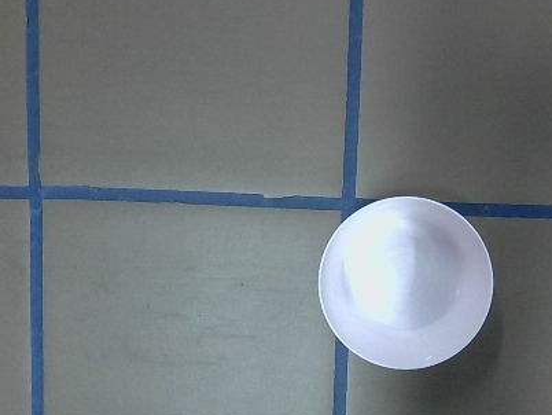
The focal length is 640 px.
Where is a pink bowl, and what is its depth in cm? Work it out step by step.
Position in the image: (405, 279)
Edges: (319, 283), (493, 283)
Span in pixels = 493 - 319 = 174 px
Actual span ≈ 12.1 cm
Distance = focal length · actual span / span in pixels = 640 · 12.1 / 174 = 44.5 cm
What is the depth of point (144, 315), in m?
0.487
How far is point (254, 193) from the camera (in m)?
0.472
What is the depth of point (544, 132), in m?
0.456
